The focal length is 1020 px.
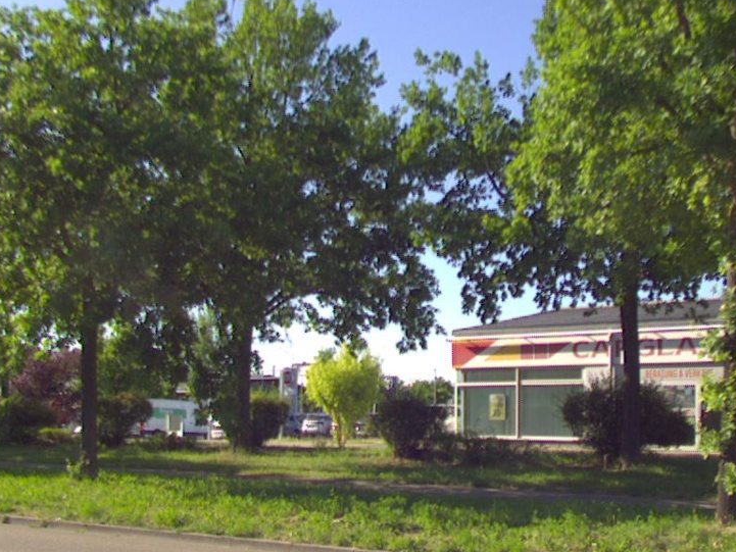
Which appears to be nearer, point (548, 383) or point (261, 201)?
point (261, 201)

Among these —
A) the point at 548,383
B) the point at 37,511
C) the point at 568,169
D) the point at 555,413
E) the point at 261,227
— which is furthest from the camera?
the point at 548,383

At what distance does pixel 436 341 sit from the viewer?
29808mm

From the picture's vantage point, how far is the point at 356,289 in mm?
25346

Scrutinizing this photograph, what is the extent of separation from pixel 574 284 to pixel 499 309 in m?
2.81

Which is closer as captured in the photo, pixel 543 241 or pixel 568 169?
pixel 568 169

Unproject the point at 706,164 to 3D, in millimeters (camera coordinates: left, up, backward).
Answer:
(-3931, 1232, -12167)

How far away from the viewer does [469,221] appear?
2123 centimetres

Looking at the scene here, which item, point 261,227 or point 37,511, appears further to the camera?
point 261,227

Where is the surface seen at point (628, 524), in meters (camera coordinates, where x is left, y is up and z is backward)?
(-3.15, -2.94, -12.17)

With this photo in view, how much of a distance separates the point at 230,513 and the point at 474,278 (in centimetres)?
1129

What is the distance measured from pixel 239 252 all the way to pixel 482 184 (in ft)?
17.6

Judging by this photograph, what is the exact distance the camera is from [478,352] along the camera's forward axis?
3672 cm

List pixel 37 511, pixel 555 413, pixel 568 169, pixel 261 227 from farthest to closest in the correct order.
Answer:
pixel 555 413 → pixel 261 227 → pixel 37 511 → pixel 568 169

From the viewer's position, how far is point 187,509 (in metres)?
15.5

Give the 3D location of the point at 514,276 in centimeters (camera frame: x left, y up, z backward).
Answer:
(-308, -2, -2166)

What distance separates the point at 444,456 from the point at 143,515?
11697mm

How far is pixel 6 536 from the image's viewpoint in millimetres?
14332

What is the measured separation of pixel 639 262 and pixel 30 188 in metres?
10.6

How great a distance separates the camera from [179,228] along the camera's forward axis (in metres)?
17.7

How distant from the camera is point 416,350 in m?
29.7

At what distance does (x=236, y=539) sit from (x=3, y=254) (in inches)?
261

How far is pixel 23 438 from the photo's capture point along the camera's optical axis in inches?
1444
